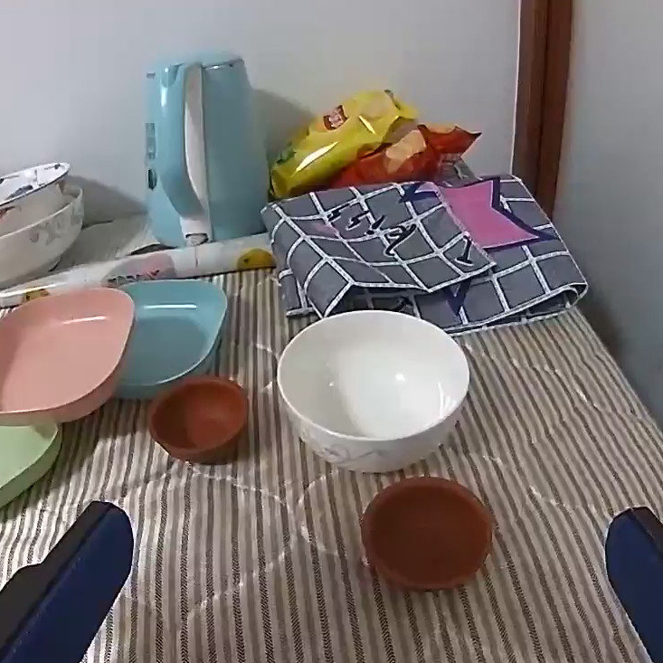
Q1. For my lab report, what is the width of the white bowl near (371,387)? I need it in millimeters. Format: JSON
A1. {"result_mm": 118}

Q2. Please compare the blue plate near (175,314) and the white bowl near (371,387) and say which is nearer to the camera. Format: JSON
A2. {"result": "white bowl"}

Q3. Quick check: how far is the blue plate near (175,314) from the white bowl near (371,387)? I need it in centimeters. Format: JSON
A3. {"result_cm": 21.3}

